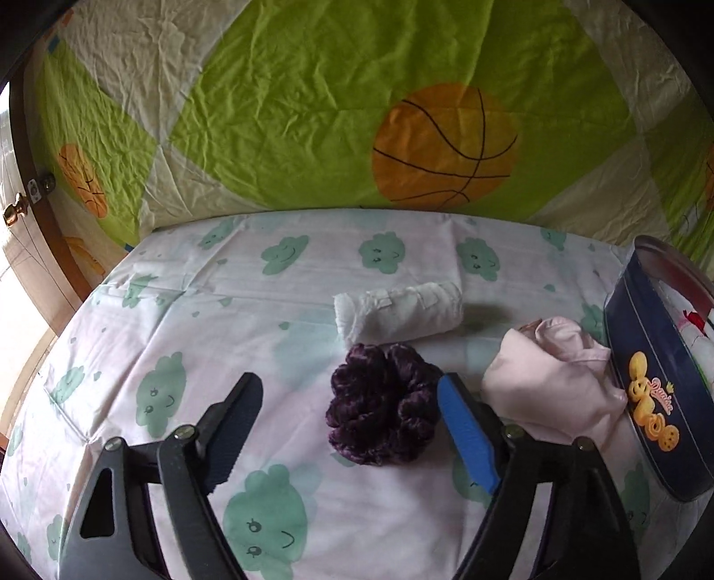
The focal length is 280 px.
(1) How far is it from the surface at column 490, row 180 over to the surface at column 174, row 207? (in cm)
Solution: 40.0
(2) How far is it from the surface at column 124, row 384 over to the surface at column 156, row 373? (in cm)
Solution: 3.7
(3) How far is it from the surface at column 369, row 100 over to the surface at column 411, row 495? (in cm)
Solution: 28.2
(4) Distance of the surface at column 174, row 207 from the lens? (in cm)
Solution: 31.0
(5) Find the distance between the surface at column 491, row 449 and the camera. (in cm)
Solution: 6.4
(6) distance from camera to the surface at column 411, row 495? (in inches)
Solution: 4.1
